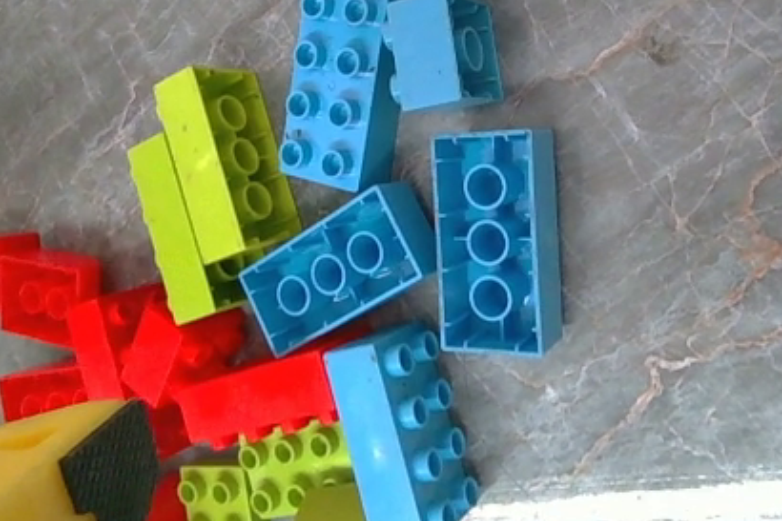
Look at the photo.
> To slip past the lime green brick at (208, 107) without contact, should the gripper travel along the right or left part of the frame?
Right
> If the gripper's lateral error is its position minus the lime green brick at (208, 107)'s, with rightward positive in the camera view, is that error positive or negative?
Positive
